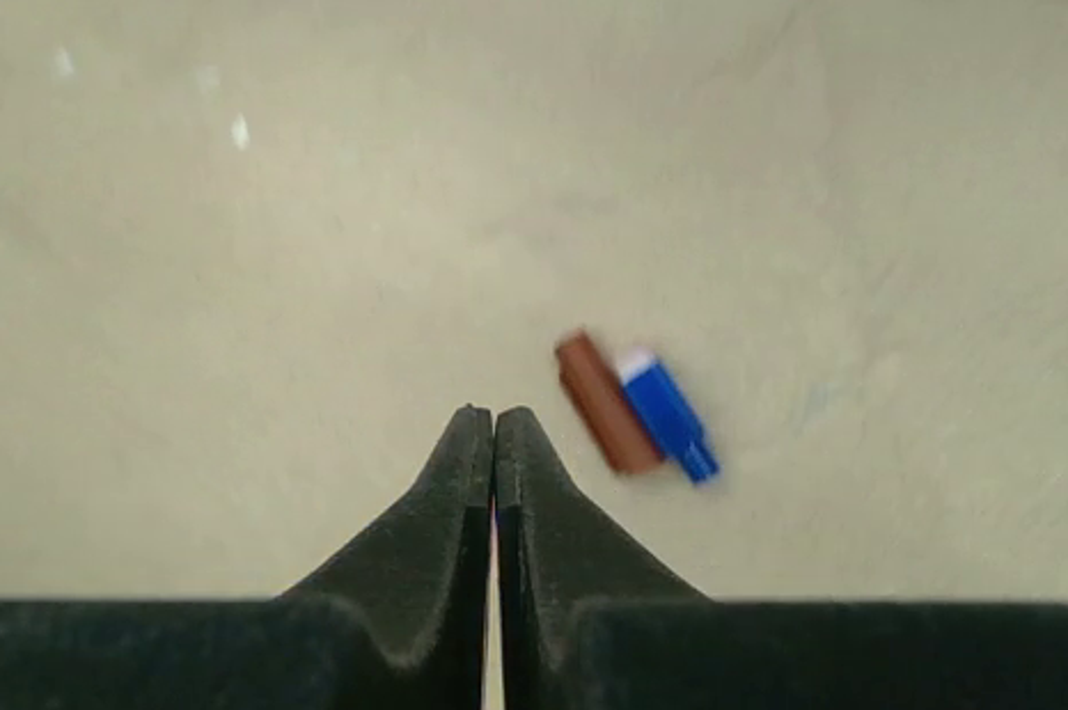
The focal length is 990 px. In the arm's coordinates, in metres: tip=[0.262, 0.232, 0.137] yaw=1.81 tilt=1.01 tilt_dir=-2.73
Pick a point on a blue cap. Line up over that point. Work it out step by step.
Blue cap: at (670, 422)
Where the gripper would land: (618, 421)
Error right in the picture ≈ 0.014 m
Error up in the picture ≈ 0.000 m
Picture right, in the arm's axes = (cos(yaw), sin(yaw)) = (cos(1.81), sin(1.81)) = (-0.237, 0.972)
Picture up, in the arm's axes = (-sin(yaw), cos(yaw)) = (-0.972, -0.237)
Move = error right × picture right + error up × picture up = 0.014 × (-0.237, 0.972) + 0.000 × (-0.972, -0.237) = (-0.003, 0.014) m
New position = tip + move = (0.262, 0.232) + (-0.003, 0.014) = (0.259, 0.246) m
Length of the move = √((-0.003)² + 0.014²) = 0.014 m
Lined up already (within 0.02 m)? 0.014 < 0.02, so yes
